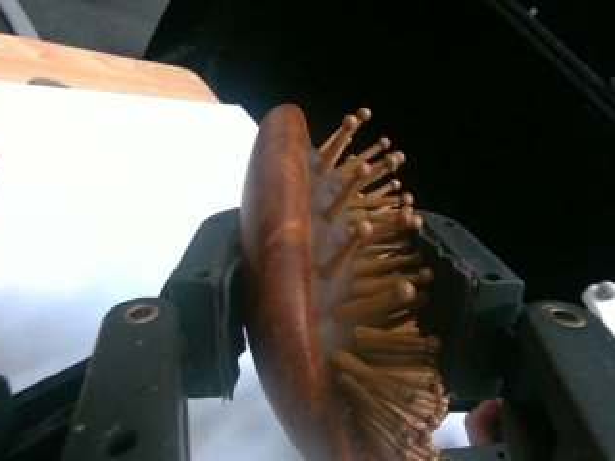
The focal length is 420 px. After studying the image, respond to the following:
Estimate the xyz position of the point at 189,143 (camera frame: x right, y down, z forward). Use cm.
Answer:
(-12.7, -9.3, 44.0)

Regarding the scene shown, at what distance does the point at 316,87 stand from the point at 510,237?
68.5cm

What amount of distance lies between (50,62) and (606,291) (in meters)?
0.488

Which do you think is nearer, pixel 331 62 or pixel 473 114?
pixel 473 114

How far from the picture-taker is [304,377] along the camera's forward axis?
0.240ft

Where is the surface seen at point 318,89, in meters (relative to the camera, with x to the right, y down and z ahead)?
(0.030, -0.424, 1.255)

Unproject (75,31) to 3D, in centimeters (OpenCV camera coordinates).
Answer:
(-87.4, -75.0, 152.2)

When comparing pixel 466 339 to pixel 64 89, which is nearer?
pixel 466 339

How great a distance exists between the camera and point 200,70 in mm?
1431

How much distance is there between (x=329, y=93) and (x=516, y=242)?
653 millimetres

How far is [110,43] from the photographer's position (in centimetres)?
162.8

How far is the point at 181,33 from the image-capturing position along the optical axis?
4.409 feet

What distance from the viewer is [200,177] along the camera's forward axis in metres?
0.414

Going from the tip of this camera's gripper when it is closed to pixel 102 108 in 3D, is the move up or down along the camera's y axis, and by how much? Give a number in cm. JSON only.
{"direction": "up", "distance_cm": 12.3}

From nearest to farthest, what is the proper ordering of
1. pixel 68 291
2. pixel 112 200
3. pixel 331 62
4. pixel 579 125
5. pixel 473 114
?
1. pixel 68 291
2. pixel 112 200
3. pixel 579 125
4. pixel 473 114
5. pixel 331 62

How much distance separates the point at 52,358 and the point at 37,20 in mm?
1653

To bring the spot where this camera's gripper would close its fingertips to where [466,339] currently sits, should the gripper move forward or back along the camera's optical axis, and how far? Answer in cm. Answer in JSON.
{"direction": "back", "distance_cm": 3.2}

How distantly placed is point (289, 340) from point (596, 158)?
1069mm

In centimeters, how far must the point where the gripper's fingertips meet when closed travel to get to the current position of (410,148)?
107.6

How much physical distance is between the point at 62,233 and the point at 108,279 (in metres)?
0.044

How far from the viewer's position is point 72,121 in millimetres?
347

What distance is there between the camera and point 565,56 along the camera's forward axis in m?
0.937

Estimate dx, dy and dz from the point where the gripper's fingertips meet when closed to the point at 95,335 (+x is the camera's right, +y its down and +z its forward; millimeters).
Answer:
(-133, 56, 132)

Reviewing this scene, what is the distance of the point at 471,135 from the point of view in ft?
3.437

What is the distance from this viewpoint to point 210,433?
0.832 feet

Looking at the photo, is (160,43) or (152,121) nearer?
(152,121)

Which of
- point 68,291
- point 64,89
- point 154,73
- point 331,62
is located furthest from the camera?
point 331,62
